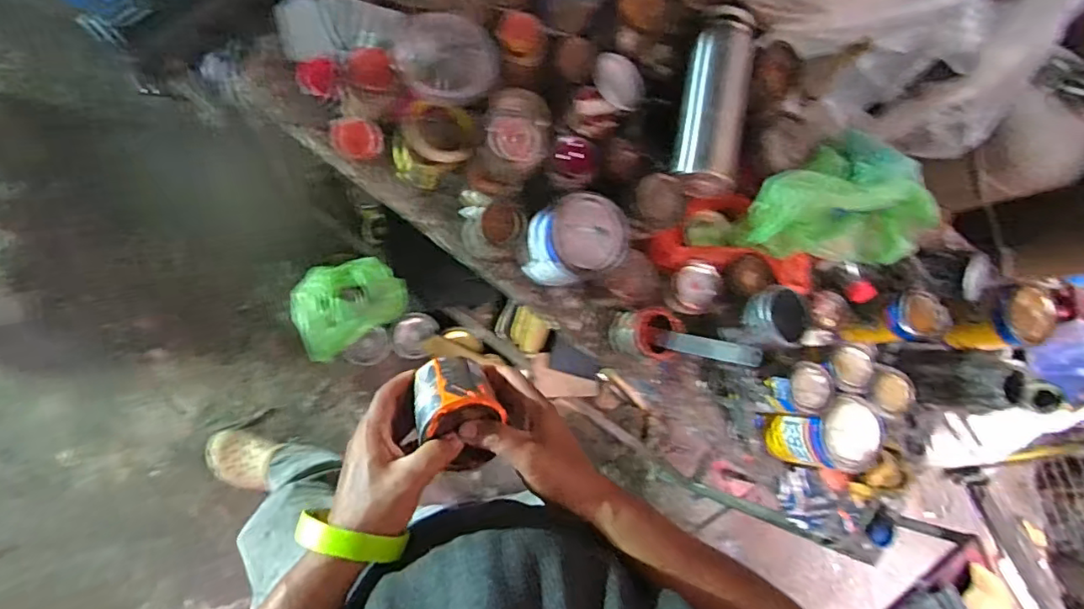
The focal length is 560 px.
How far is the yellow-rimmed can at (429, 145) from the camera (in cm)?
72.1
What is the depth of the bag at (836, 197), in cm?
76.9
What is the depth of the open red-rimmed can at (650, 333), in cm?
79.1
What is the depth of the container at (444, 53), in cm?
69.7
